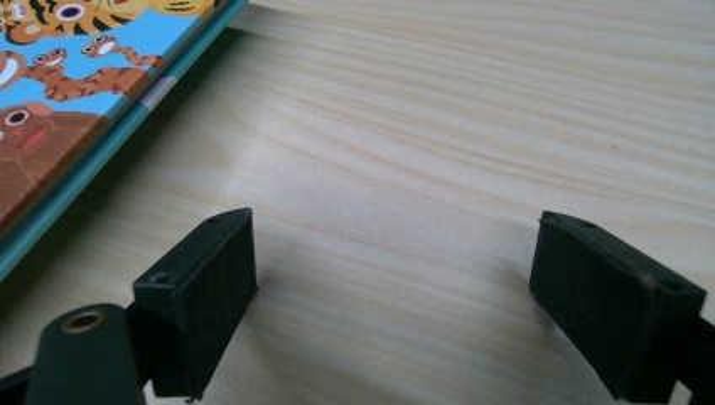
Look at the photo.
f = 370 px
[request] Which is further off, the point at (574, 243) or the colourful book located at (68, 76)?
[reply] the colourful book located at (68, 76)
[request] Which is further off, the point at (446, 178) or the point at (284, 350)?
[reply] the point at (446, 178)
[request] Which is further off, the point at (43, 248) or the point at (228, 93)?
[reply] the point at (228, 93)
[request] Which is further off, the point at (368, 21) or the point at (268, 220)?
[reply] the point at (368, 21)
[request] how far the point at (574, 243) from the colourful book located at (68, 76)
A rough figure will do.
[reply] 0.13m
